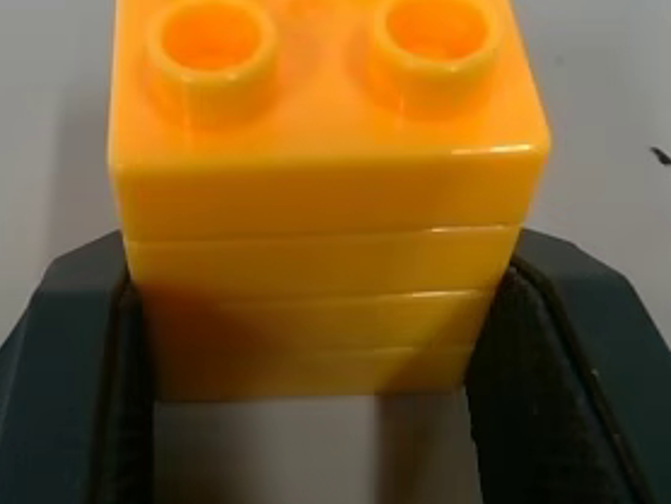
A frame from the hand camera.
The distance between the lens and the spot at pixel x=464, y=179 is 0.073 metres.
The actual distance between the spot at pixel x=324, y=403 and the spot at pixel x=566, y=312 is close to 0.029 metres.
The z-distance from the camera to the spot at pixel x=566, y=312 is 0.078 metres.
From the camera's viewpoint, the farther of the spot at pixel x=324, y=403 and the spot at pixel x=553, y=372 is the spot at pixel x=324, y=403.
Measured from the camera, the spot at pixel x=544, y=297 is 0.081 metres away.
